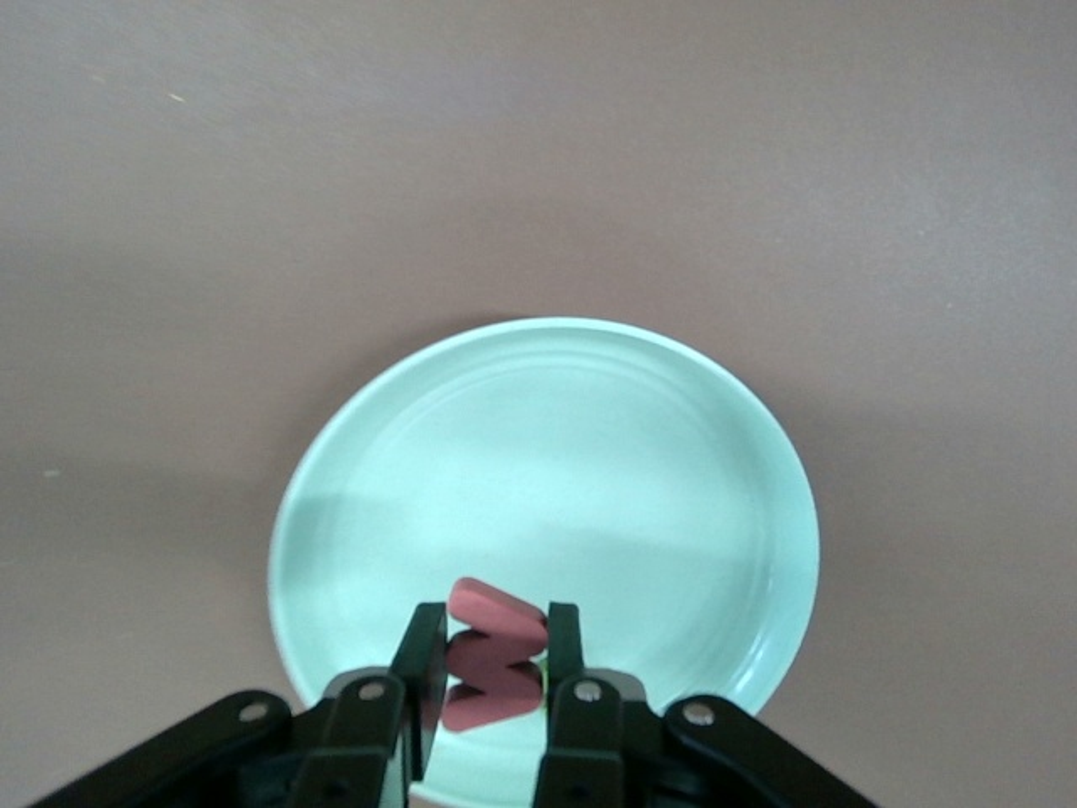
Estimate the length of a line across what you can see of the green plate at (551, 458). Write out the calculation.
Physical size ≈ 18.6 cm
Opposite edges: (281, 507), (814, 518)
Size in the image = sqrt((814 - 281)^2 + (518 - 507)^2) = 533 px
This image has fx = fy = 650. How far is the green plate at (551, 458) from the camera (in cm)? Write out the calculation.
Distance from the camera = focal length * physical size / size in the image = 650 * 18.6 / 533 = 22.7 cm
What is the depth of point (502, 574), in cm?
25.1
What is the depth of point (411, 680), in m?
0.125
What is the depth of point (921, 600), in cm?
27.8
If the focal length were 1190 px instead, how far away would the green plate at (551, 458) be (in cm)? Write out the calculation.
Distance from the camera = focal length * physical size / size in the image = 1190 * 18.6 / 533 = 41.5 cm
